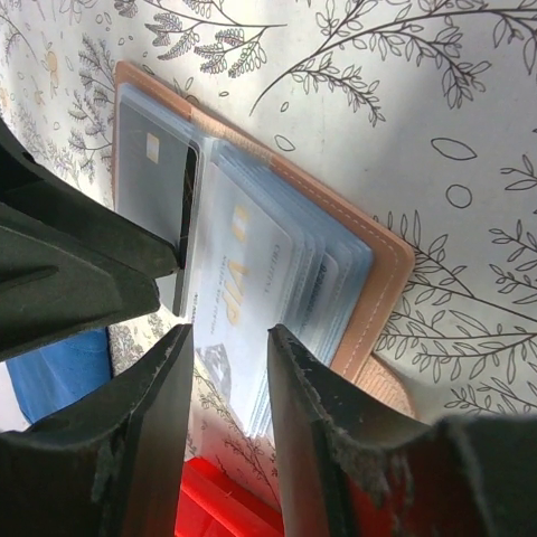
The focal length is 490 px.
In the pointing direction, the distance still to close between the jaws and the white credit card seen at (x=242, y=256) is 27 mm.
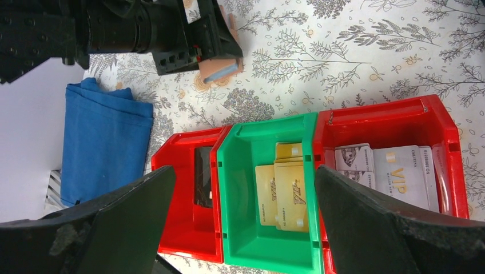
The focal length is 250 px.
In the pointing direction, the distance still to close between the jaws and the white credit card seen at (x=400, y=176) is 58 mm.
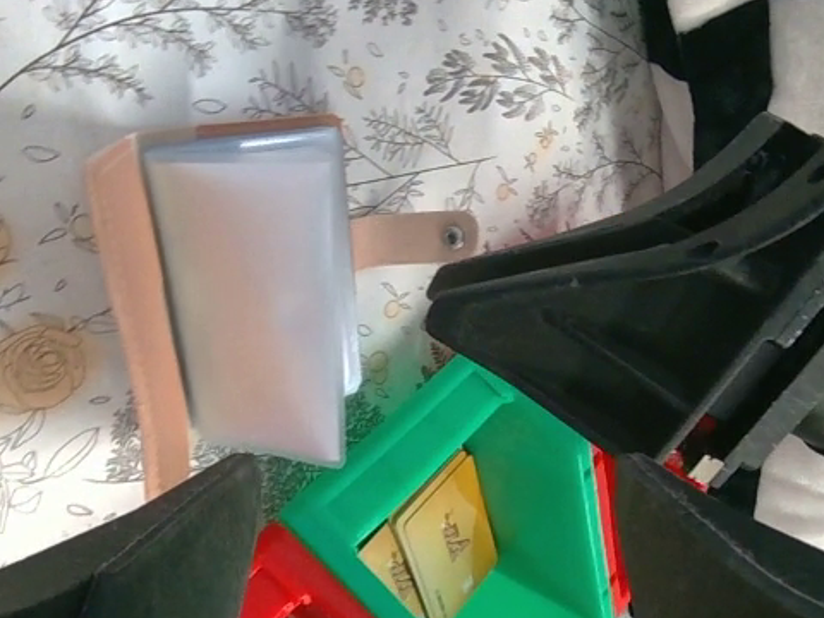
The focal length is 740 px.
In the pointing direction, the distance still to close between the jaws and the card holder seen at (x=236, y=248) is 88 mm.
